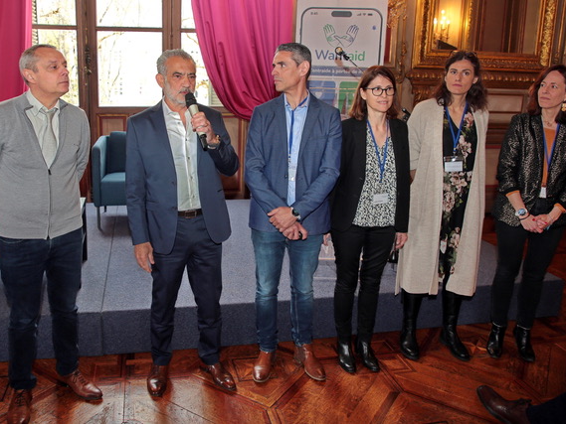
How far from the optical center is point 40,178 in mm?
2007

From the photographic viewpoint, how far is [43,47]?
201cm

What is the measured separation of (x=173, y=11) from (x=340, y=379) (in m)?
4.39

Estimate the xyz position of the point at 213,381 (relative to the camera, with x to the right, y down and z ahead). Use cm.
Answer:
(-35, 85, 253)

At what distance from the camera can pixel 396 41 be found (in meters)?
5.55

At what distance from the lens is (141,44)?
18.0 ft

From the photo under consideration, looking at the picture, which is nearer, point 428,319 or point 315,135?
point 315,135

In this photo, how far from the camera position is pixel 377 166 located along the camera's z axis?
7.88ft

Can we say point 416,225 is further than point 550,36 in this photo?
No

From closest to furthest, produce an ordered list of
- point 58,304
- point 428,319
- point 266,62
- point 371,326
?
point 58,304, point 371,326, point 428,319, point 266,62

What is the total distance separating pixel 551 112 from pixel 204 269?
1.95 metres

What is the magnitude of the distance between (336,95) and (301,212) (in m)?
1.48

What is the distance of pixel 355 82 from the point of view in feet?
11.4

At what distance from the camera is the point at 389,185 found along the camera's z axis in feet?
7.94

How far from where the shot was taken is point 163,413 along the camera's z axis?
227cm

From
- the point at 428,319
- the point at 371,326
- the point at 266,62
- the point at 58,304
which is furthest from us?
the point at 266,62

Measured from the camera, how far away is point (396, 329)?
313 cm

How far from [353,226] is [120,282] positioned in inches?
60.0

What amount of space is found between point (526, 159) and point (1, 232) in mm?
2490

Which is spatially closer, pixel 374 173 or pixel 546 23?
pixel 374 173

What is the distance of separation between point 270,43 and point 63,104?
3.57 m

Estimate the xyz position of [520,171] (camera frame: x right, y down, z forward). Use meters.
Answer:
(1.24, -0.21, 2.65)

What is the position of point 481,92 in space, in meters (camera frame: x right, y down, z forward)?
(1.02, -0.61, 2.59)
